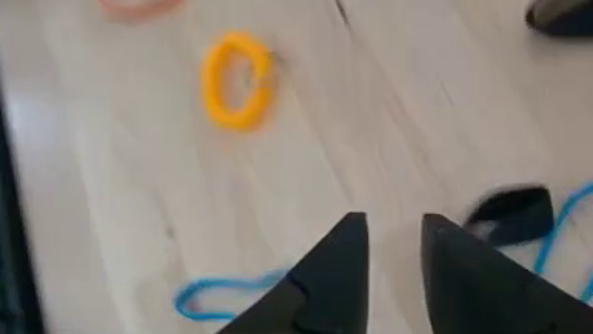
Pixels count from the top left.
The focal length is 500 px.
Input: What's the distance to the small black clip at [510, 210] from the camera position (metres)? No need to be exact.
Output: The small black clip at [510, 210] sits about 0.19 m away.
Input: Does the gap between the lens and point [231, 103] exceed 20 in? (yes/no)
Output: No.
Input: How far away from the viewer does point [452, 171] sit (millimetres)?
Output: The camera is 226 mm from point [452, 171].
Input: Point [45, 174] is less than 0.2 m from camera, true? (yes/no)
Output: No.
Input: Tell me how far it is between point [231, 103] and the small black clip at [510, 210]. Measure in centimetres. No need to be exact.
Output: It comes to 16 cm.
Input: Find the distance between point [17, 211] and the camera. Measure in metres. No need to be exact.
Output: Depth: 0.33 m.
